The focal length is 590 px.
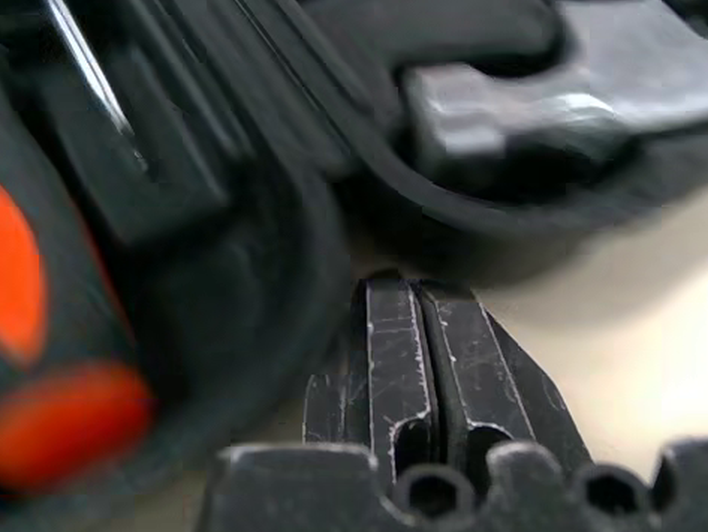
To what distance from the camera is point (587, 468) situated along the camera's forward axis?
0.056 m

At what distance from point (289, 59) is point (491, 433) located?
70 millimetres

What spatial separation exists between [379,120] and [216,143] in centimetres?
3.1

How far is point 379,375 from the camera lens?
0.221 ft

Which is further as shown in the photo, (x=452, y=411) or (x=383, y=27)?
(x=383, y=27)

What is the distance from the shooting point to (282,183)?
0.310 ft

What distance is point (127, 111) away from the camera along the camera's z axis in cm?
11.6

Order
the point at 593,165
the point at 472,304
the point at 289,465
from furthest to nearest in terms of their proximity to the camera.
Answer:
the point at 593,165 > the point at 472,304 > the point at 289,465

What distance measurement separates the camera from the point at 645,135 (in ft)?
0.332

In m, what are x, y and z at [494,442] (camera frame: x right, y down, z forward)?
(0.015, 0.019, 0.062)

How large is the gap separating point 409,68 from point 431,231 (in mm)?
36

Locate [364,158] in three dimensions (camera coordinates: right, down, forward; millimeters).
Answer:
(2, -17, 92)

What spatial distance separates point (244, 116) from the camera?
0.327 ft

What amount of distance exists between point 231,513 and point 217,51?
8.0 centimetres

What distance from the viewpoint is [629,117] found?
0.331 feet

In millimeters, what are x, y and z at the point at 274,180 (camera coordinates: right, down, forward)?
(-13, -14, 96)

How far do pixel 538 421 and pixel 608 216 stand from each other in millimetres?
39

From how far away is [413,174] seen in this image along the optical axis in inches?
3.60

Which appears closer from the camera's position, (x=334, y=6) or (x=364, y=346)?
(x=364, y=346)

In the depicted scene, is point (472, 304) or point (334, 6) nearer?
point (472, 304)

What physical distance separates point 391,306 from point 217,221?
0.044 meters

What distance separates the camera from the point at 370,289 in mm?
86

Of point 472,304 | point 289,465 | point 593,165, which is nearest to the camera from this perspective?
point 289,465
